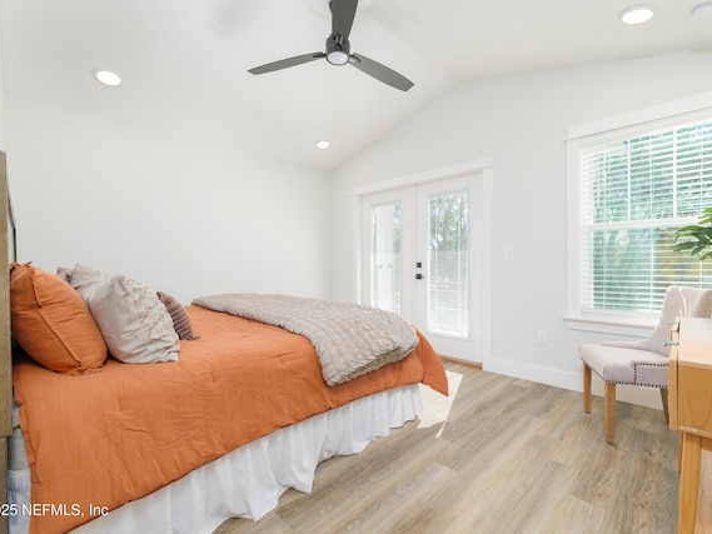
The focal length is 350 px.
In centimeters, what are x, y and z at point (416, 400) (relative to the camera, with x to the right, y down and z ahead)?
(40, 87, 225)

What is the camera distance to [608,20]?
6.64 feet

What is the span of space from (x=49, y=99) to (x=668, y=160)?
4.70 meters

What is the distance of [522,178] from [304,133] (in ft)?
7.70

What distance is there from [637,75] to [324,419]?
3.11 m

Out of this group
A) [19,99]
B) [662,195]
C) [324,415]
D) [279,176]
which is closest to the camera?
[324,415]

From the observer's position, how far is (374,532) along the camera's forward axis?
4.47 feet

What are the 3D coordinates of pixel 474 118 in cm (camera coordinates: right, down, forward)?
(117, -145, 334)

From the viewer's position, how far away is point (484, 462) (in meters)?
1.79

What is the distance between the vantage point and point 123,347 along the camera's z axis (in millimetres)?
1314

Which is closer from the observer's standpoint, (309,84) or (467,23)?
(467,23)

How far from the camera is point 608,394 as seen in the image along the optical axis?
74.6 inches

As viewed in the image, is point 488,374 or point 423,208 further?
point 423,208

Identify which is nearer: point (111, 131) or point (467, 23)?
point (467, 23)

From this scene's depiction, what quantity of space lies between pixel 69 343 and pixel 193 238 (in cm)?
266

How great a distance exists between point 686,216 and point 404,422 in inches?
91.7

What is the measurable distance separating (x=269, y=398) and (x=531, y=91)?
315cm

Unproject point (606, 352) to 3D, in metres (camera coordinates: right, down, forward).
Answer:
(1.55, 0.52, 2.07)

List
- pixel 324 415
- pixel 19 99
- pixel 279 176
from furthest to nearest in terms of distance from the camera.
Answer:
pixel 279 176 → pixel 19 99 → pixel 324 415

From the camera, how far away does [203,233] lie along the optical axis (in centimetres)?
378

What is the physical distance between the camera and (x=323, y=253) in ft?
16.0

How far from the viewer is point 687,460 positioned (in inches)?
34.6

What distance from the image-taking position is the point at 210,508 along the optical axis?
4.61 feet
